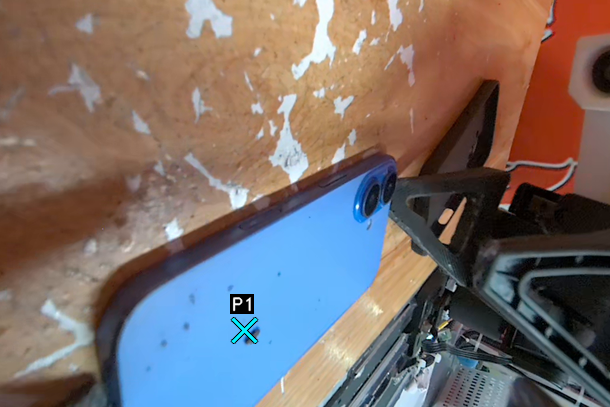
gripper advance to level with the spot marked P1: 3.2 cm.
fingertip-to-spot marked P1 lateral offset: 1.6 cm left.
